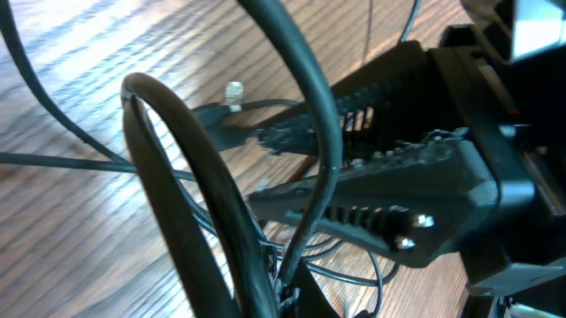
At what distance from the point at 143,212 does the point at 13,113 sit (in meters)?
0.070

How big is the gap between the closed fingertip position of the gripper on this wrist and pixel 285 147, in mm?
63

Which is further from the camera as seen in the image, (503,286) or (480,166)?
(503,286)

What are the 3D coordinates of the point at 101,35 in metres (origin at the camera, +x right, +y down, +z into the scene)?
(-0.091, -0.062, 0.141)

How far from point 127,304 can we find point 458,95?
0.178 meters

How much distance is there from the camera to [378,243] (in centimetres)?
11.9

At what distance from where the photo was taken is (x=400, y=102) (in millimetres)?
125

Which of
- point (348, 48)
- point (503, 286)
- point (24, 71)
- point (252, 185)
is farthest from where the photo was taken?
point (348, 48)

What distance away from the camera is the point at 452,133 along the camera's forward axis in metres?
0.093

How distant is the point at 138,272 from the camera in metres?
0.150

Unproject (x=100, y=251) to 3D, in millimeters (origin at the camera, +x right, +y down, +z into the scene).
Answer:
(-90, 45, 140)

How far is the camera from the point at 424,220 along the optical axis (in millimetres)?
103

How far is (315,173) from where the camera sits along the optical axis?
224 millimetres

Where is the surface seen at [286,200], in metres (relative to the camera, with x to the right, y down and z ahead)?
(0.001, 0.015, 0.110)

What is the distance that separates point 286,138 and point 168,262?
0.317 ft

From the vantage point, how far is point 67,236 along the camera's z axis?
132mm

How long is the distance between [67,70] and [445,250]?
18.0 centimetres

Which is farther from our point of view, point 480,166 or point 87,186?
point 87,186

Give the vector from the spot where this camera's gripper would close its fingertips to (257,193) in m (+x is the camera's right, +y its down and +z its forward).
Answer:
(-0.009, -0.020, 0.020)

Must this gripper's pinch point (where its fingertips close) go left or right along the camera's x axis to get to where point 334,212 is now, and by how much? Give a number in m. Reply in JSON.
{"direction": "right", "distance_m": 0.022}

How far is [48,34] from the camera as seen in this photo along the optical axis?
0.129m

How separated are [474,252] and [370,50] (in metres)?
0.218

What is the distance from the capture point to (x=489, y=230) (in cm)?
8.9

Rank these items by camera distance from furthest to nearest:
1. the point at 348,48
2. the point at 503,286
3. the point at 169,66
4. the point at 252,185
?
the point at 348,48 > the point at 252,185 > the point at 169,66 > the point at 503,286

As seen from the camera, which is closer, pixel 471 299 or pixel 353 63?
pixel 353 63

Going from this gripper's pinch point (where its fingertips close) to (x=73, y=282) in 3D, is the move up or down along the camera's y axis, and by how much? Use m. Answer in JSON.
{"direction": "down", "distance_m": 0.024}

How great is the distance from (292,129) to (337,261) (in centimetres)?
15.0
